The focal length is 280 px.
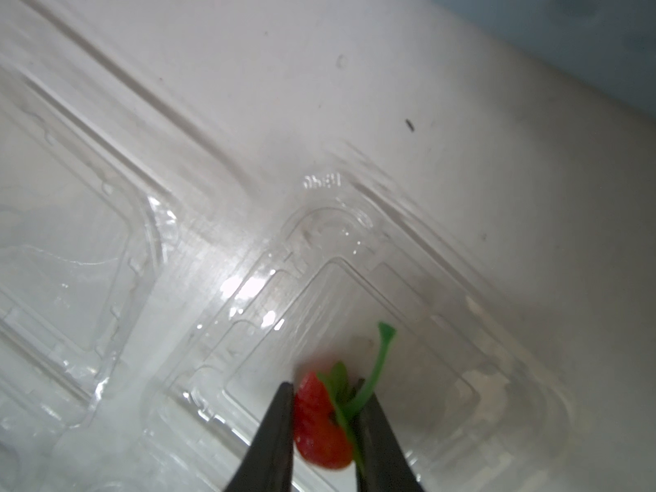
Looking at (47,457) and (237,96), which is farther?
(47,457)

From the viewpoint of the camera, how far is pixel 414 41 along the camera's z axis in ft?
0.257

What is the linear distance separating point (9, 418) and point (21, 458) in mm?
18

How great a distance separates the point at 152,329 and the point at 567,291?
0.456 ft

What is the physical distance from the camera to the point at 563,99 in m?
0.078

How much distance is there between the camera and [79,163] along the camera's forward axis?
0.089 metres

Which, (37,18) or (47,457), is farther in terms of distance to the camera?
(47,457)

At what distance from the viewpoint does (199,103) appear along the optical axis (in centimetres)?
8.4

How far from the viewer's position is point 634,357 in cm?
9.1

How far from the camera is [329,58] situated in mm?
80

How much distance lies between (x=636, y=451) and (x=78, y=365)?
199 mm

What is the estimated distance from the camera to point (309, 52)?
8.0 centimetres

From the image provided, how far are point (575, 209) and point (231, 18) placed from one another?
114mm

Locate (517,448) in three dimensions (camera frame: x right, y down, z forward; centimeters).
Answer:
(6.5, 6.5, 9.8)

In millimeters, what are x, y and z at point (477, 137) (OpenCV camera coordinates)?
(43, -29, 82)

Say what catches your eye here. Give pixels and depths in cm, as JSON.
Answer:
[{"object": "open container", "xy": [473, 383], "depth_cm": 9.5}, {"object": "strawberry", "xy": [317, 429], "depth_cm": 8.3}]

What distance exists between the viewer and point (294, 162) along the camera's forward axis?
86mm
